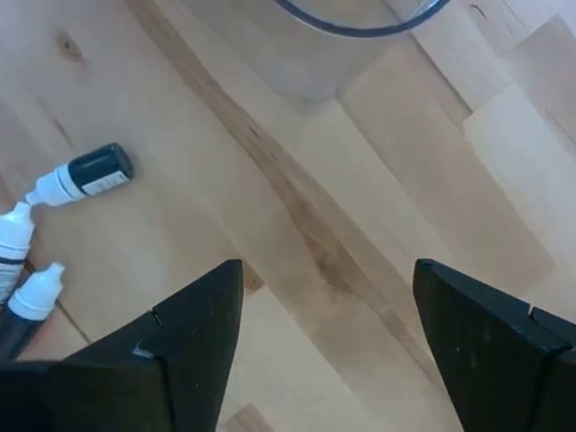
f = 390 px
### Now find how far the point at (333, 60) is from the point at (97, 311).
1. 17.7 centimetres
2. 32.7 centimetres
1.

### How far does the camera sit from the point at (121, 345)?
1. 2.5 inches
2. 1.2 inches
1.

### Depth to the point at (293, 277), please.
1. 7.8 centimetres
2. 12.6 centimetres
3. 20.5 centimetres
3.

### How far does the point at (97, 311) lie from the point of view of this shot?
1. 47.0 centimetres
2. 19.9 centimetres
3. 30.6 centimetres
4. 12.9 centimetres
2.

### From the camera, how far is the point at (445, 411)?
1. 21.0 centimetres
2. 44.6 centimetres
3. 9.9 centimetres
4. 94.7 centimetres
1.

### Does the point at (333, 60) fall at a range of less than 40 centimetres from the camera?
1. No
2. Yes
2.

